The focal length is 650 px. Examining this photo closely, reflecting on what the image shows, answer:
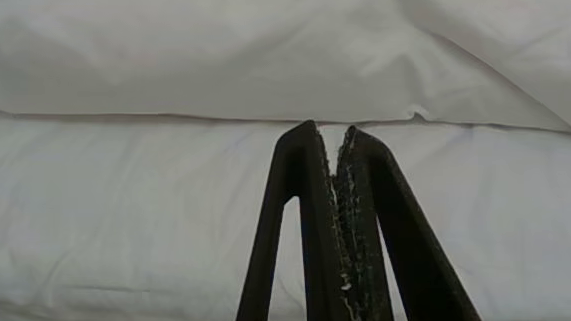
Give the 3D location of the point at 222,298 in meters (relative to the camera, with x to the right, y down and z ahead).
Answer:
(-0.038, 0.084, 0.391)

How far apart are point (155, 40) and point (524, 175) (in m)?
0.252

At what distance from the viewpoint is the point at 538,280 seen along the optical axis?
1.252ft

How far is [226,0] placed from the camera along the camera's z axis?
0.418m

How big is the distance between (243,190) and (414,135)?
12.3 cm

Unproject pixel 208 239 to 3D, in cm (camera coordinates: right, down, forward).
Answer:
(-4.8, 4.9, 40.3)

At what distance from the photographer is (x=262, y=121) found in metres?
0.463

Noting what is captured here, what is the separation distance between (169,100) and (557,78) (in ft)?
0.830

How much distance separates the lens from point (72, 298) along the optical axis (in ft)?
1.334

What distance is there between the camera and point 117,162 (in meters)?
0.442

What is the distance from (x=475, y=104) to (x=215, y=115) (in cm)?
17.8

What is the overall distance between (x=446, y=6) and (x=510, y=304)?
0.610 feet

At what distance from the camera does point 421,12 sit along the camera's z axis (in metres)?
0.413

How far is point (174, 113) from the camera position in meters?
0.460

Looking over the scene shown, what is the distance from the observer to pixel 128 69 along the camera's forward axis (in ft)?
1.408

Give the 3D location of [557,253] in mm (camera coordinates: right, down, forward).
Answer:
(163, 56, 387)

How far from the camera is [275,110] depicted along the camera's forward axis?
452mm

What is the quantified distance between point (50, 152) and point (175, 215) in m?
0.109
